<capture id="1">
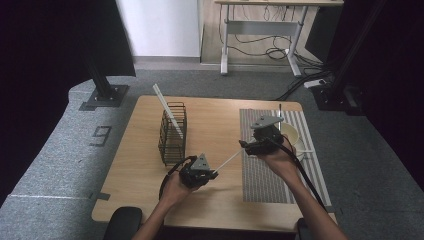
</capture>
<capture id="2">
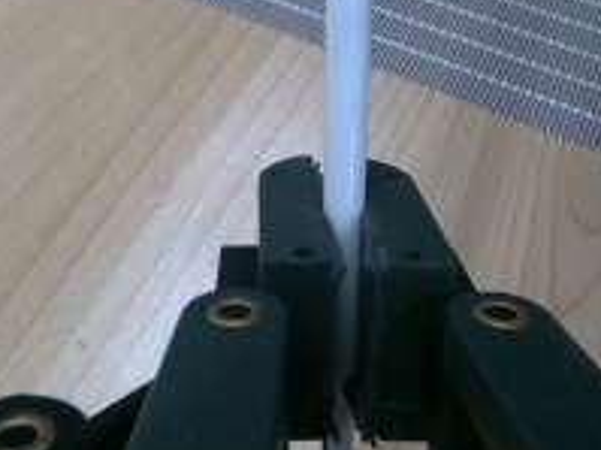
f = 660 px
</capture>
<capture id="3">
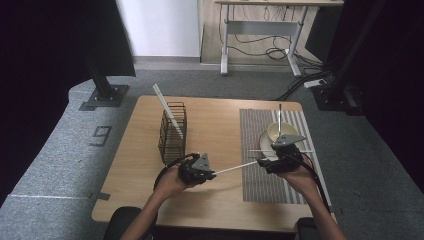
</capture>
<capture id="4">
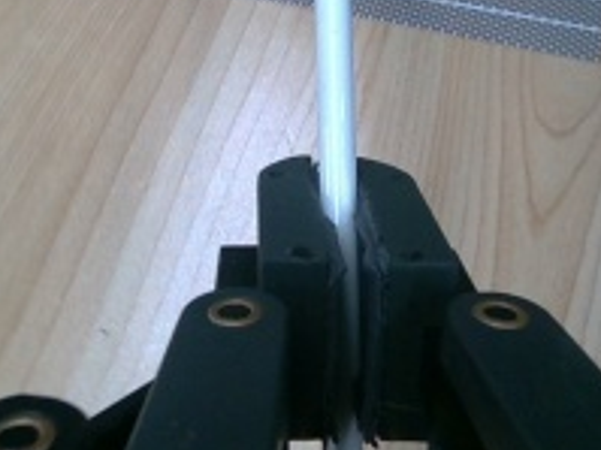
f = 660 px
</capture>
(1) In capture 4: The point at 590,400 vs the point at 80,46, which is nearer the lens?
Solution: The point at 590,400.
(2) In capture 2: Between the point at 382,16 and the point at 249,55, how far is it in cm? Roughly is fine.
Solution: 5 cm.
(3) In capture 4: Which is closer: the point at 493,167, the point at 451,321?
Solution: The point at 451,321.
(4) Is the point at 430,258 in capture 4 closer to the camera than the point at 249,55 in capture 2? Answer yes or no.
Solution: Yes.
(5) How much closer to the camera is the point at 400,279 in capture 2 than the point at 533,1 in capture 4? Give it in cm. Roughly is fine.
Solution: 13 cm.
